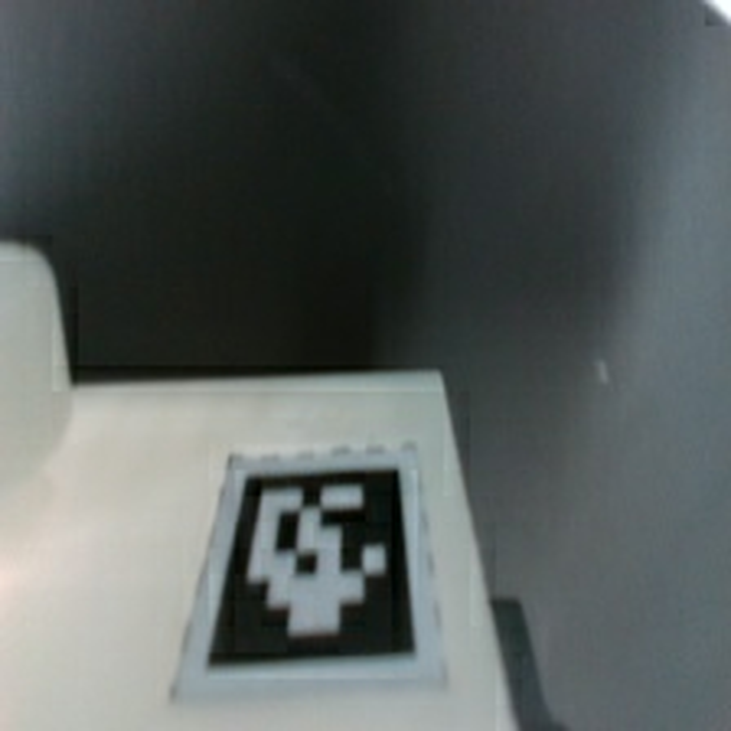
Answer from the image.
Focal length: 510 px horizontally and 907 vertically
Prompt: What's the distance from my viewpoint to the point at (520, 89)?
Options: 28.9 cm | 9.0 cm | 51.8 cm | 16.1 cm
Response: 9.0 cm

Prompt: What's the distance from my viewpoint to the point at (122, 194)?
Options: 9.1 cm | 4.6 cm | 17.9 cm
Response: 9.1 cm

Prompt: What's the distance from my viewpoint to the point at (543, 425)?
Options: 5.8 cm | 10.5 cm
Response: 10.5 cm

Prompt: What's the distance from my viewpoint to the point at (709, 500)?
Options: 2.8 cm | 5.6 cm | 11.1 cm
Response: 11.1 cm

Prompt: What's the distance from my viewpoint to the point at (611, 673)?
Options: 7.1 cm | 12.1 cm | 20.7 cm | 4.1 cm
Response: 12.1 cm

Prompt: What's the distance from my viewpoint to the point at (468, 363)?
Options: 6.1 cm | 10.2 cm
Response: 10.2 cm

